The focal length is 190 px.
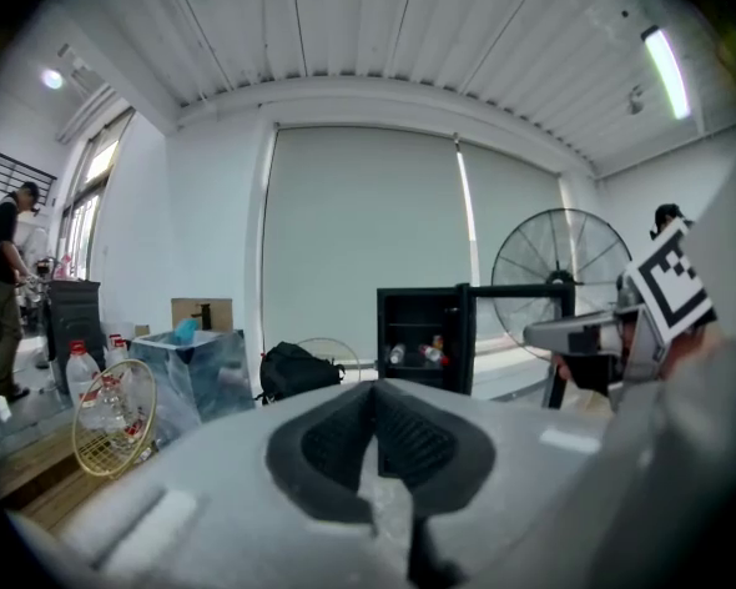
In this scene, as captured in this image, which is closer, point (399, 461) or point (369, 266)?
point (399, 461)

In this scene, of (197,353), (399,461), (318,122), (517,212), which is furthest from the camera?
(517,212)

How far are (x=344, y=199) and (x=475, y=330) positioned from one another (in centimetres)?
128.4

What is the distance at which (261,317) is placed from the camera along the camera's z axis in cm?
132.9

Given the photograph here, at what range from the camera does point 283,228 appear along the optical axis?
1334 millimetres

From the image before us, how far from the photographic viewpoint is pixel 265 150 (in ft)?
3.93

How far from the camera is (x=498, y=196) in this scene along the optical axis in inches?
60.14

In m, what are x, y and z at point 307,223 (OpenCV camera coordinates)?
(-0.464, -0.541, 1.353)

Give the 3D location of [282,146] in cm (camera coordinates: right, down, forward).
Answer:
(-74.9, -129.8, 130.5)

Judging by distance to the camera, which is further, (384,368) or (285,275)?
(285,275)

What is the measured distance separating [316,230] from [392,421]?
1.45m

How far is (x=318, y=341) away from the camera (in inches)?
49.16

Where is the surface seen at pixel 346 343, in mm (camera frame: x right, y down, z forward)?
(-164, 376, 1404)

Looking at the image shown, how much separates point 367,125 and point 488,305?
5.934 ft

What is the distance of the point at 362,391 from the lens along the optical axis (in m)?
0.10

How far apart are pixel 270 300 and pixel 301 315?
10.60 inches

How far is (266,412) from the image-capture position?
70mm

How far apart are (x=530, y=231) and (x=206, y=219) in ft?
6.91

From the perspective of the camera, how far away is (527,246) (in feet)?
2.79

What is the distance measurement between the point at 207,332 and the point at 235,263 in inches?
19.04

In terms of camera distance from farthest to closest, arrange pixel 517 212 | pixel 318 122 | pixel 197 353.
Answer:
pixel 517 212 → pixel 318 122 → pixel 197 353

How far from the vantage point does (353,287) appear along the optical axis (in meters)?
1.40
